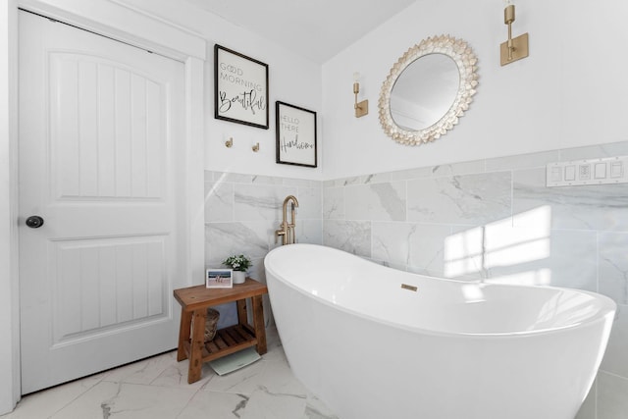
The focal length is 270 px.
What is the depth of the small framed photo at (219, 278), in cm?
162.2
